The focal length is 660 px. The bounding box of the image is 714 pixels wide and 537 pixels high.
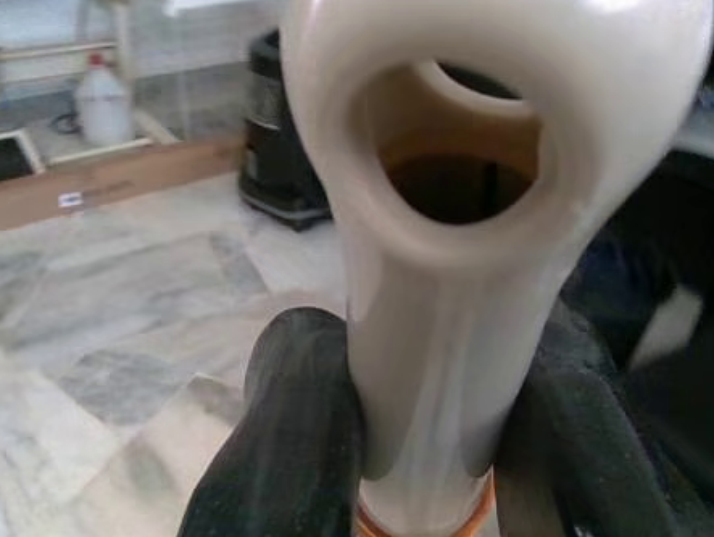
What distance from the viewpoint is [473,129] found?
68 mm

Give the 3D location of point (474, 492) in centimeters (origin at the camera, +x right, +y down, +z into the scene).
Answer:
(1.7, 3.3, 9.4)

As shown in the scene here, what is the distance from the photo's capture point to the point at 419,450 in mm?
81

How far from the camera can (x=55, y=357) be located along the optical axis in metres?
1.215

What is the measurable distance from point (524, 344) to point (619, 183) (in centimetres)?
1.9

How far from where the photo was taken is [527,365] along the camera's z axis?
7.5 centimetres

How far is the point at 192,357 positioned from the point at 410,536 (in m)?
1.173

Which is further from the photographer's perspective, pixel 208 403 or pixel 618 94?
pixel 208 403

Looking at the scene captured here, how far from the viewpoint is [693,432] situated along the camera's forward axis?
81.5 centimetres

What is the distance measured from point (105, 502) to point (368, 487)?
3.285 feet

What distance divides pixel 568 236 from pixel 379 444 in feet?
0.124

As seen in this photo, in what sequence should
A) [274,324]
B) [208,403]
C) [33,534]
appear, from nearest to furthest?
1. [274,324]
2. [33,534]
3. [208,403]

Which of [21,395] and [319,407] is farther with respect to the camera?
[21,395]

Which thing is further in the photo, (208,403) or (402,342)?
(208,403)

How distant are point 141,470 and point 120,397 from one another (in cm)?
17.0

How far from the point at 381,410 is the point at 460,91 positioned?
0.038 meters

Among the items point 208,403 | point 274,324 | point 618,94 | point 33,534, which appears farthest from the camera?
point 208,403

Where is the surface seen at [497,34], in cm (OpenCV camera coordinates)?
(1.3, -2.1, 6.1)

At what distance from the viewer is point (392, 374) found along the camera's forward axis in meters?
0.073

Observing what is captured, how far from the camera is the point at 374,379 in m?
0.076

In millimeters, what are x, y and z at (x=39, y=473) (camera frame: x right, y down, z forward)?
(-491, 317, 1004)

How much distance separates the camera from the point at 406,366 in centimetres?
7.1

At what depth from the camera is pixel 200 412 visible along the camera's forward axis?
3.651ft
